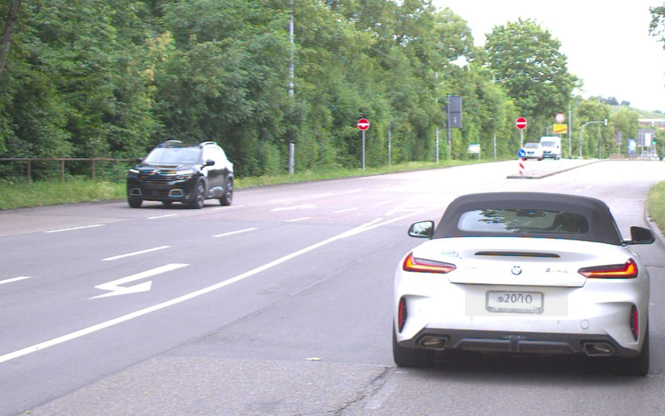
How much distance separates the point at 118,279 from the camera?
780 inches

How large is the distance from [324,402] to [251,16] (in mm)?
47906

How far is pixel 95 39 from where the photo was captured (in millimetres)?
47705

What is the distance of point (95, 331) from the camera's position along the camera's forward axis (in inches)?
558

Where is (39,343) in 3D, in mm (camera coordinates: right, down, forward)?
(-2372, 1095, 13213)

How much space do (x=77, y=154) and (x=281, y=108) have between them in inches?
633

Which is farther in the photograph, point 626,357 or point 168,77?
point 168,77

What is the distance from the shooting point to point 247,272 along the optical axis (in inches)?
842

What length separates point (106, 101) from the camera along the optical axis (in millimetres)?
46776

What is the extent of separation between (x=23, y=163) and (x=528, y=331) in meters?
33.0

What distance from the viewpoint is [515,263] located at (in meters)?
10.7

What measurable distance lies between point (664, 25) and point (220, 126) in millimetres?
17284

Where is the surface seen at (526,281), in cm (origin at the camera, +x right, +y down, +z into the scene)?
(128, 48, 1067)

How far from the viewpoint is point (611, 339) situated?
34.8 ft

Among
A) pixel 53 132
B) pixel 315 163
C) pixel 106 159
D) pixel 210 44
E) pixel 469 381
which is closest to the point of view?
pixel 469 381

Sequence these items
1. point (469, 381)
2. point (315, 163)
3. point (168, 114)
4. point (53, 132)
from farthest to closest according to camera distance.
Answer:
point (315, 163) → point (168, 114) → point (53, 132) → point (469, 381)

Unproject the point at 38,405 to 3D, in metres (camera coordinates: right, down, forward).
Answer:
(-1.80, 1.20, 9.99)

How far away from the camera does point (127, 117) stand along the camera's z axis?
164 feet

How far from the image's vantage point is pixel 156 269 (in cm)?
2155

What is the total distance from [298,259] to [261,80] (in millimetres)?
34550

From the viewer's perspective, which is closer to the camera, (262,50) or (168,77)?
(168,77)

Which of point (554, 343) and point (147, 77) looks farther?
point (147, 77)

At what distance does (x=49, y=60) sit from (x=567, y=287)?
38.5 m
